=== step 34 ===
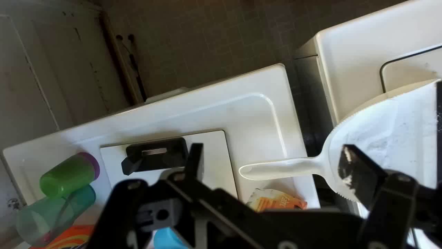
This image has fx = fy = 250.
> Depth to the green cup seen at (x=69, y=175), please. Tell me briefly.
Estimated at 21.5 in.
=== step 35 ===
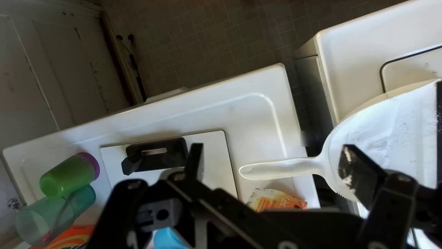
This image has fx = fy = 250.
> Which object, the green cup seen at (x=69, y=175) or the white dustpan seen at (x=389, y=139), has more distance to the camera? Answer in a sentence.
I think the green cup.
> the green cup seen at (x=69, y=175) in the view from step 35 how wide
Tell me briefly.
2.7 in, roughly.
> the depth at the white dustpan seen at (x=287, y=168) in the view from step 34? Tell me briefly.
Estimated at 17.0 in.
